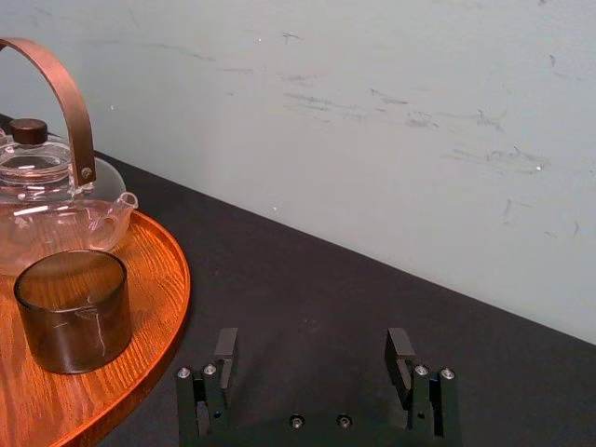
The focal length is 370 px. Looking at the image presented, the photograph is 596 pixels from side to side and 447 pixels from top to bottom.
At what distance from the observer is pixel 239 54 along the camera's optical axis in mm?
423

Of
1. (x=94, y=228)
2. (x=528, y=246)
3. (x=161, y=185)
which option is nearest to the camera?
(x=94, y=228)

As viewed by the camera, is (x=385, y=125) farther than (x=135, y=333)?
Yes

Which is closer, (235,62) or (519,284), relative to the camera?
(519,284)

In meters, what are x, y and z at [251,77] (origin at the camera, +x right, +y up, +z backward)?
(-0.057, 0.177, -0.428)

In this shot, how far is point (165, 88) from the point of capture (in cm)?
48.4

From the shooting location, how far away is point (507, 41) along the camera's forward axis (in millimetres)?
317

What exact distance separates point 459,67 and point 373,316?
0.248 meters

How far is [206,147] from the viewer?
49.3 cm

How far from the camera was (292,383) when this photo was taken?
276 mm

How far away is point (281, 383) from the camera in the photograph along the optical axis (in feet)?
0.899

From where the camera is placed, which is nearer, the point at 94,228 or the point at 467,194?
the point at 94,228

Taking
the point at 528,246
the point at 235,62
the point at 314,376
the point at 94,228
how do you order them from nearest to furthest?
the point at 314,376, the point at 94,228, the point at 528,246, the point at 235,62

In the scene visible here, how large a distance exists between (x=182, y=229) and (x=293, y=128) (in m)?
0.177

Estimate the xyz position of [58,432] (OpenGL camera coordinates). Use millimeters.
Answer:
(-143, -121, -215)

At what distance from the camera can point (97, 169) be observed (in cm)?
32.9

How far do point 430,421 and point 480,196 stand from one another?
0.291m

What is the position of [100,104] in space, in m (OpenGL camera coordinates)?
(-0.300, 0.187, -0.545)

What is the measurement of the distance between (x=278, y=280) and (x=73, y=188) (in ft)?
0.667

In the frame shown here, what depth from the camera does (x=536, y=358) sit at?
13.40 inches

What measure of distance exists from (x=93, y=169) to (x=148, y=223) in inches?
4.50

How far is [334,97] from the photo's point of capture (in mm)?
398

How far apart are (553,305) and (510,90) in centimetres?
22.8
